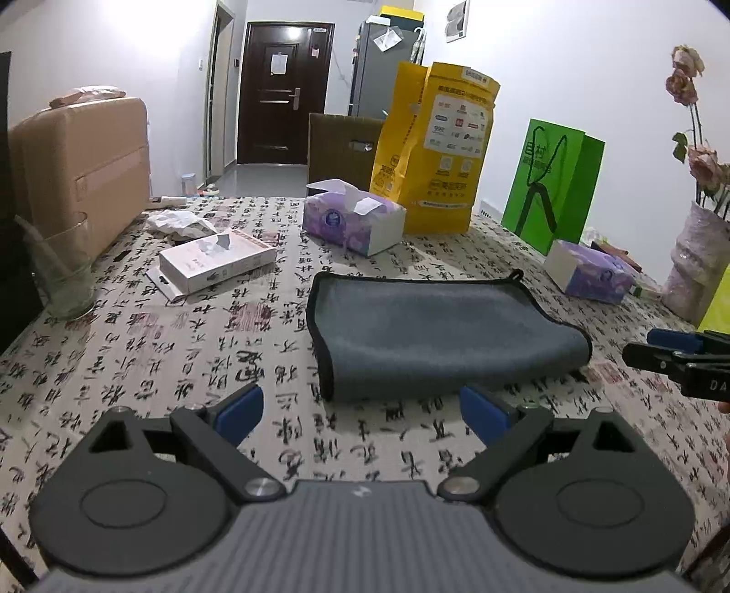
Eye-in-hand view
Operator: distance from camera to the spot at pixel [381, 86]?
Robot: 2564mm
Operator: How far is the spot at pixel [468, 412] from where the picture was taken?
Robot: 133mm
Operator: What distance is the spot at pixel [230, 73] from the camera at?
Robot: 3250mm
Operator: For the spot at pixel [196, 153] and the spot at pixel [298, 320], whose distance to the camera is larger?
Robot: the spot at pixel [196, 153]
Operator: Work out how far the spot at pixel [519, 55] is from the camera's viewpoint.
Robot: 1136mm
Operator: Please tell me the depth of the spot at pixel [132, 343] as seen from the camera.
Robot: 273mm
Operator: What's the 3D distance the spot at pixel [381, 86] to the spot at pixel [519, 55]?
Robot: 1720mm
